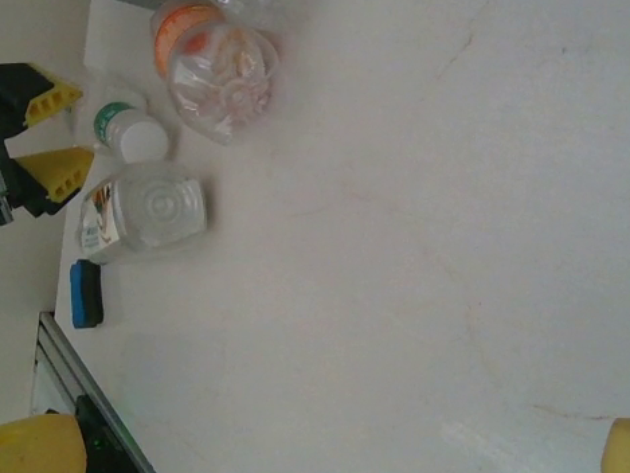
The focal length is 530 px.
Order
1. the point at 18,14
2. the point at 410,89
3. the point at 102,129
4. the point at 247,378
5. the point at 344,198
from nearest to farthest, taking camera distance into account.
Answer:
1. the point at 410,89
2. the point at 344,198
3. the point at 247,378
4. the point at 102,129
5. the point at 18,14

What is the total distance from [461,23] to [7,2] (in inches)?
23.89

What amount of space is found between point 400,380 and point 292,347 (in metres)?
0.082

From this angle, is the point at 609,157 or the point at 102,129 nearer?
the point at 609,157

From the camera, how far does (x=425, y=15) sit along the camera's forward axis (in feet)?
0.794

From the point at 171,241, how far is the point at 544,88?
0.865 ft

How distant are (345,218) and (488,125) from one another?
0.296 feet

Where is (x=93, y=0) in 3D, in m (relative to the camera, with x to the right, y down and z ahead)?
(-0.253, -0.269, 0.619)

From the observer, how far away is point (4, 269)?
0.701 meters

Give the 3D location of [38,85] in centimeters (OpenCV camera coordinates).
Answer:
(-20.5, -11.2, 40.1)

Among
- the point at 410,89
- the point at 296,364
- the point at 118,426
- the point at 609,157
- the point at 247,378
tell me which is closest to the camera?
the point at 609,157

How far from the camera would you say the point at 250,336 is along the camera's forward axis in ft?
1.112

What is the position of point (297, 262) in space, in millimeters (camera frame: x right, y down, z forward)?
(-10, 15, 305)

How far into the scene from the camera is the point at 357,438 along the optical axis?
0.855 feet

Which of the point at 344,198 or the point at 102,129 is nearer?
the point at 344,198

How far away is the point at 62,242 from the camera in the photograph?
734 millimetres

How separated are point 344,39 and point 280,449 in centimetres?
23.5

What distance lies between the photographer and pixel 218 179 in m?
0.380

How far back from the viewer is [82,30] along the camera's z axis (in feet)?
2.238

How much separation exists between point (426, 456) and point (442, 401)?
2.7 centimetres

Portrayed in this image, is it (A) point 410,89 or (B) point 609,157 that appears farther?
(A) point 410,89

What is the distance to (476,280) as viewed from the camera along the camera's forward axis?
21.4cm

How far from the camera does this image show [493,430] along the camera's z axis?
20.4 centimetres
